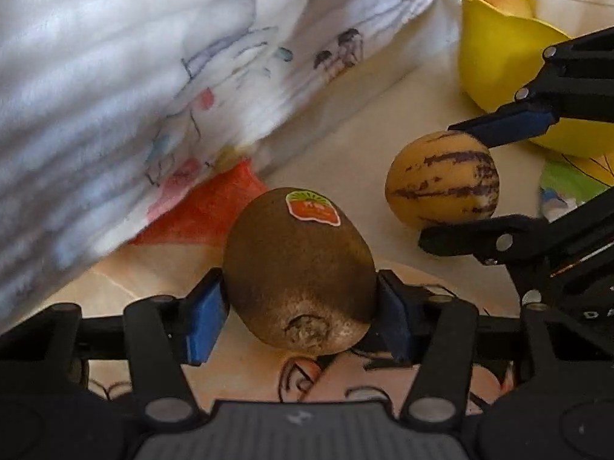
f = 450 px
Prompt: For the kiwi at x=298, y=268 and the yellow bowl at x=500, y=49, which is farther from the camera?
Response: the yellow bowl

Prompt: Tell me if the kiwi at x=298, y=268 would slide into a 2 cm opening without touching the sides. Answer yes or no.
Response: no

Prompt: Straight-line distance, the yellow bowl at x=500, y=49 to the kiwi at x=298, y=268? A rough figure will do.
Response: ~25 cm

